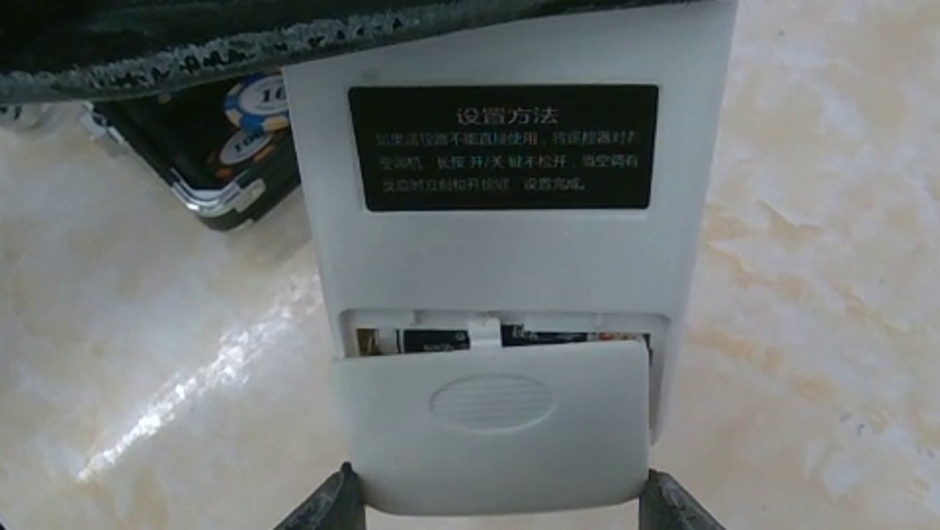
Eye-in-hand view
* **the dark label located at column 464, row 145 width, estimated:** 0.015 metres
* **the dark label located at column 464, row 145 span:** 0.035 metres
